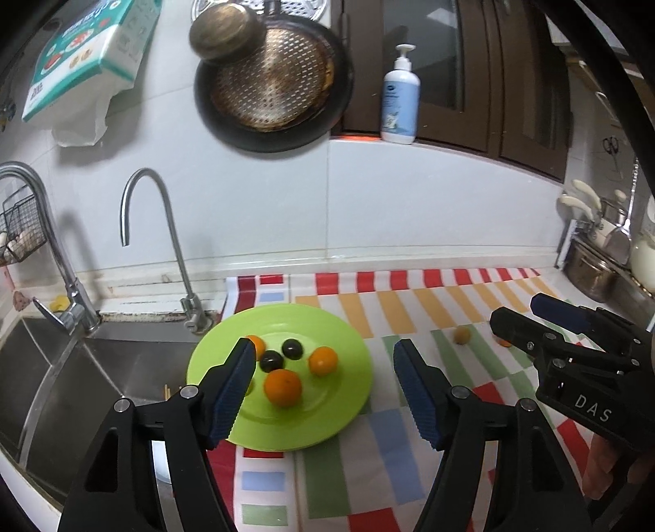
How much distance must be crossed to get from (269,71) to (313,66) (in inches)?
2.19

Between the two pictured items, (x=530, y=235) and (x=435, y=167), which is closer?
(x=435, y=167)

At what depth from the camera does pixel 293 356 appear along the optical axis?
0.292 m

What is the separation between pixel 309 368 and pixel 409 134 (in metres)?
0.383

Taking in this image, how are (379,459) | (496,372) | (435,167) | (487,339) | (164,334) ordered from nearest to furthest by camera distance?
1. (379,459)
2. (496,372)
3. (487,339)
4. (164,334)
5. (435,167)

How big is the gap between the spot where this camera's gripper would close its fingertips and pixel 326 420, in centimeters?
13.8

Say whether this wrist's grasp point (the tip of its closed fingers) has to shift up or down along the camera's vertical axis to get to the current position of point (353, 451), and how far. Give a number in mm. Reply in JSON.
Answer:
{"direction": "down", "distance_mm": 134}

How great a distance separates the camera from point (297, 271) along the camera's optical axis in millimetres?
431

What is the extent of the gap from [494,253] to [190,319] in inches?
24.27

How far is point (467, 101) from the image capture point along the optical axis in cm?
36.5

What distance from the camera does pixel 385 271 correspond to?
0.452 metres

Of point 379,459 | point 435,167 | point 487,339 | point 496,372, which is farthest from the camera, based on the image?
point 435,167

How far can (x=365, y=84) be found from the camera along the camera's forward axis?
0.344 metres

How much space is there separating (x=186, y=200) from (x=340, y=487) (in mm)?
436

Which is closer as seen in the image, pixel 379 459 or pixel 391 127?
pixel 379 459

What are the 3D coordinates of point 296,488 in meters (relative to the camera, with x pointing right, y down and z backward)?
(-0.025, 0.189, -0.167)

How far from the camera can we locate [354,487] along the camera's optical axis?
6.64 inches

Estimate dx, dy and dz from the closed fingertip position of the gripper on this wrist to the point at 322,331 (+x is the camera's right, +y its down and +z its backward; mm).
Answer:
(-3, 37, -202)

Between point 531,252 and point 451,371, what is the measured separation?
0.483 m

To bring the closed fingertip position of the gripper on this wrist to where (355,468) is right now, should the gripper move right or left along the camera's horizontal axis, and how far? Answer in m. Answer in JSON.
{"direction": "right", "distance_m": 0.029}

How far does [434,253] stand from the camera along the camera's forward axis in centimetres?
46.5

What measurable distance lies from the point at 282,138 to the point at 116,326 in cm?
44.1

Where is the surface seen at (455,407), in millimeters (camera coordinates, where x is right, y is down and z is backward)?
(43, 42, -66)

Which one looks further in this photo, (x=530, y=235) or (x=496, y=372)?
(x=530, y=235)

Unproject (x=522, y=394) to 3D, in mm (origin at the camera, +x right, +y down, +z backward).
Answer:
(263, 154, -230)

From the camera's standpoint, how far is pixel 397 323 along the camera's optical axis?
366mm

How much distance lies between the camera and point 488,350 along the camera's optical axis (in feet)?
1.001
